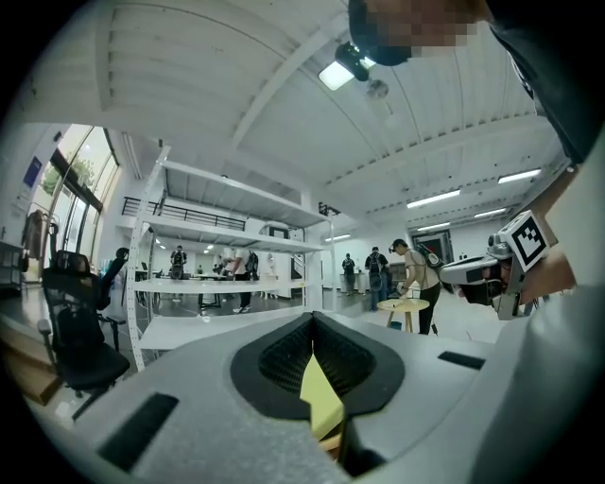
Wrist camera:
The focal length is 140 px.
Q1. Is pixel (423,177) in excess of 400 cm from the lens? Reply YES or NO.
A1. NO

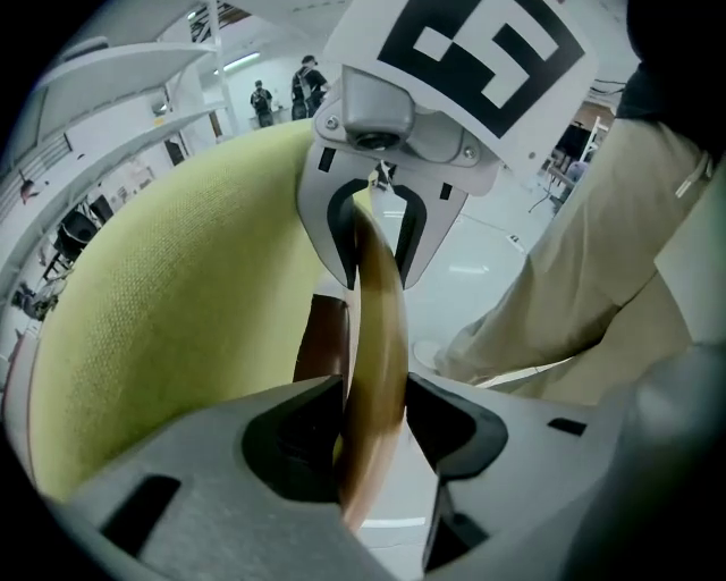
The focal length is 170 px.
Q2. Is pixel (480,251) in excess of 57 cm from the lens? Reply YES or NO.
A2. YES

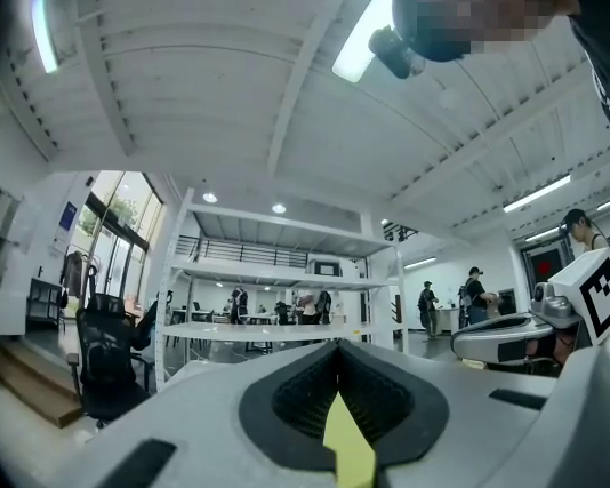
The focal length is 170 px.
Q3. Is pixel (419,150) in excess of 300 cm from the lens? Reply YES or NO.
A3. NO

